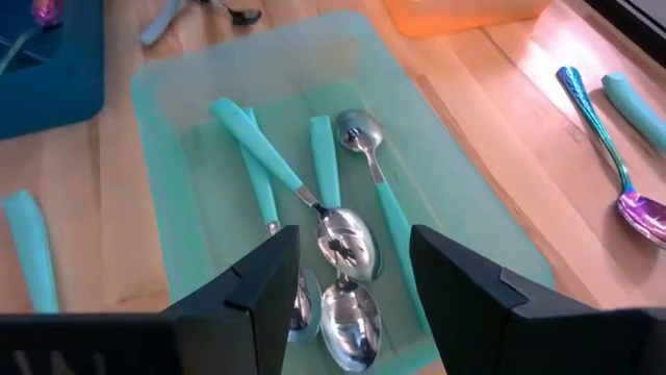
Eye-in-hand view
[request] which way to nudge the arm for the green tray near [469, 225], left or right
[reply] Right
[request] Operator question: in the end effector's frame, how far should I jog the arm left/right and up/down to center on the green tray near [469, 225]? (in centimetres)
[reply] 9.4 cm right and 6.1 cm down
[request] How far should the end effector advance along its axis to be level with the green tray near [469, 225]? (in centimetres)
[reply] 13.3 cm
